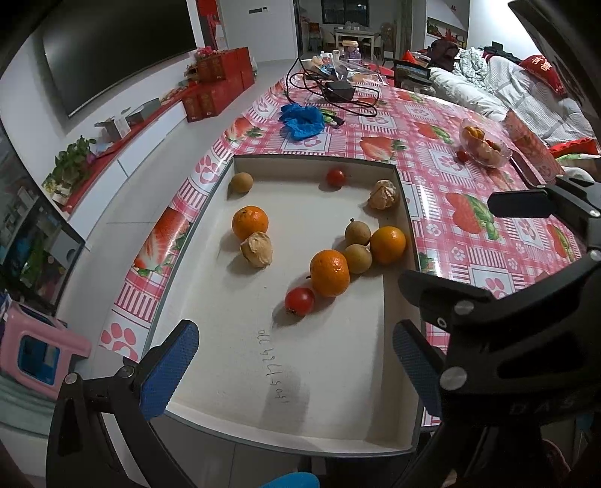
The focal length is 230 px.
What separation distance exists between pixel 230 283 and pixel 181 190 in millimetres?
132

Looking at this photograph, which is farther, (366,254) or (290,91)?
(290,91)

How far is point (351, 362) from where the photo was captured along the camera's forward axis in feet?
0.53

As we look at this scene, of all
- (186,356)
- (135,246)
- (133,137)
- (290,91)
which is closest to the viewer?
(186,356)

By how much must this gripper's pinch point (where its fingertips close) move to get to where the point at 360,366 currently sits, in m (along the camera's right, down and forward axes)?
(0.051, 0.051, 0.030)

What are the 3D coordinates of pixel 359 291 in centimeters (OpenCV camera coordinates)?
(5.7, 3.0, 19.5)

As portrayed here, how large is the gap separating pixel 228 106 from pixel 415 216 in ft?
7.58

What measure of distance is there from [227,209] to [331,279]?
159mm

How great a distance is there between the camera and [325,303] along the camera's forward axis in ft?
0.63

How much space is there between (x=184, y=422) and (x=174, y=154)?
1.75 meters

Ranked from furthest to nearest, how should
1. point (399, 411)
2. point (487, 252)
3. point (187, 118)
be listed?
point (187, 118) → point (487, 252) → point (399, 411)

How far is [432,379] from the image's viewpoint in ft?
0.21

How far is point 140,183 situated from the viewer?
1251mm

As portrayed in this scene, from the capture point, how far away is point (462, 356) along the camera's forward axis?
49 mm

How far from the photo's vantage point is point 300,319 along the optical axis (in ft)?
0.61

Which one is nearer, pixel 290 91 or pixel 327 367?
pixel 327 367

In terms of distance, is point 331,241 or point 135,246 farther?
point 135,246

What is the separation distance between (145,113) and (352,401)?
207.2 centimetres

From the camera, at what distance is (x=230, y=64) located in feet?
5.57

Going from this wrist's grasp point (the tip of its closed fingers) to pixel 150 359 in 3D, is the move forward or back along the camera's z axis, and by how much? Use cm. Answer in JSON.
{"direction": "back", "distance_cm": 6.1}

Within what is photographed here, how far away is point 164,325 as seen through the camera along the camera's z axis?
6.63 inches

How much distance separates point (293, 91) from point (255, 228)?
513 mm

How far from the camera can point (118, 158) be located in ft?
3.55

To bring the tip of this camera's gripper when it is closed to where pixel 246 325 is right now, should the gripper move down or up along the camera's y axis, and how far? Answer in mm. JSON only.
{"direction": "down", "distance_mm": 23}

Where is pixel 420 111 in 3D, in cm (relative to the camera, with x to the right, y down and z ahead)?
(31.4, -36.4, 43.1)

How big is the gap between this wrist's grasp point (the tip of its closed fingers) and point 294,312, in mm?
43

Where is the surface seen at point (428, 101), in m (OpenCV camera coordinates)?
(0.394, -0.459, 0.482)
